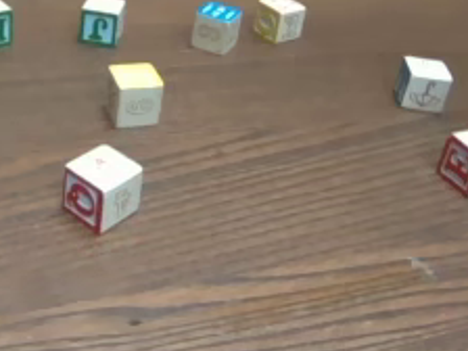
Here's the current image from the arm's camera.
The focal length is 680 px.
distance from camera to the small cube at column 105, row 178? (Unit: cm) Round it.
around 35 cm
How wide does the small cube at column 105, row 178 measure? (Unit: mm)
around 43 mm
